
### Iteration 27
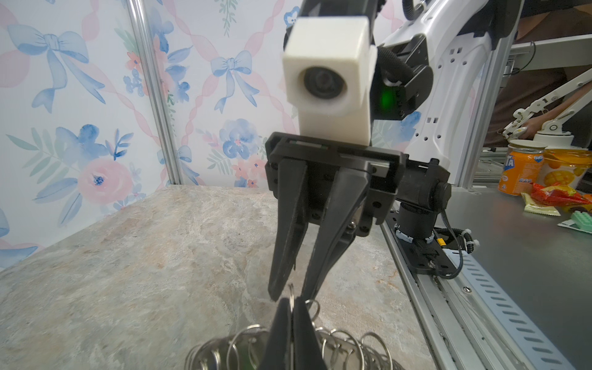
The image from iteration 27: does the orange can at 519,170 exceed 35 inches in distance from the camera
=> No

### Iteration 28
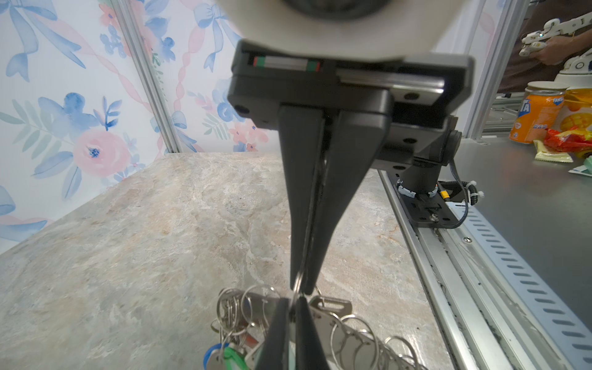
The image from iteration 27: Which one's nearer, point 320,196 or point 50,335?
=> Point 320,196
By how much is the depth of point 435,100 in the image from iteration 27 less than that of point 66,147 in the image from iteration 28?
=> 5.8 inches
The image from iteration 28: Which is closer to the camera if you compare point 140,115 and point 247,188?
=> Point 247,188
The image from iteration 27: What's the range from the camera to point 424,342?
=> Around 9.7 inches
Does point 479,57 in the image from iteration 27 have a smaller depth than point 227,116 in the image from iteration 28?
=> Yes
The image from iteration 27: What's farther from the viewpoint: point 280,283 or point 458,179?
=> Point 458,179
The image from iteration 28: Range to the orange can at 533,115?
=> Around 19.8 inches
